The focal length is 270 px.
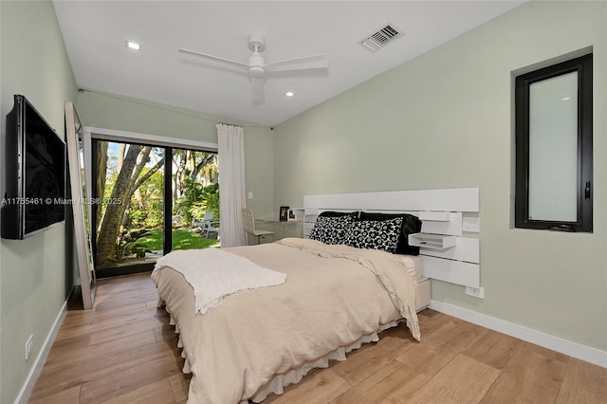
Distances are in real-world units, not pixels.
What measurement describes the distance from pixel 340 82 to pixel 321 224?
72.1 inches

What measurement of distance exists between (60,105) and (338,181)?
314cm

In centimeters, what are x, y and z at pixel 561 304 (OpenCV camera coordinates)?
(186, 75, 195)

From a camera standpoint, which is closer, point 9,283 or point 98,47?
point 9,283

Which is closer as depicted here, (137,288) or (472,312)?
(472,312)

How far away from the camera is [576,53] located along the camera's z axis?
1.94 metres

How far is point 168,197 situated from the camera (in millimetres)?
4340

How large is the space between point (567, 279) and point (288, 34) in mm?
2977

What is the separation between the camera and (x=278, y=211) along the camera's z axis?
523 cm

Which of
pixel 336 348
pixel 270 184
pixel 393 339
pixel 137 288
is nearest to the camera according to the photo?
pixel 336 348

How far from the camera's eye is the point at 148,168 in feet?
13.9

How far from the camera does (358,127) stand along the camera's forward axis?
3504mm

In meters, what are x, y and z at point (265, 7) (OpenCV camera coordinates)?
(-0.31, -1.56, 2.16)

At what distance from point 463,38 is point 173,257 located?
11.0 feet

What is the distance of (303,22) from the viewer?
2.34 m

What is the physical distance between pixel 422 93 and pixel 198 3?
223cm

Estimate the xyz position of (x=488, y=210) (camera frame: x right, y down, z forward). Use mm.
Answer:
(1587, 69, 2305)

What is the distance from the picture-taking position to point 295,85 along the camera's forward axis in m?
3.55

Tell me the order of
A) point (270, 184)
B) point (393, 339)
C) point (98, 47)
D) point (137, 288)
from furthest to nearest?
point (270, 184) → point (137, 288) → point (98, 47) → point (393, 339)

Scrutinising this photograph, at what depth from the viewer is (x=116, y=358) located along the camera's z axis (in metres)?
1.89

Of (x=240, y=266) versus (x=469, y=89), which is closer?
(x=240, y=266)

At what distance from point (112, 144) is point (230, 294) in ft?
12.2

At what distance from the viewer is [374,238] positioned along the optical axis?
2666 millimetres
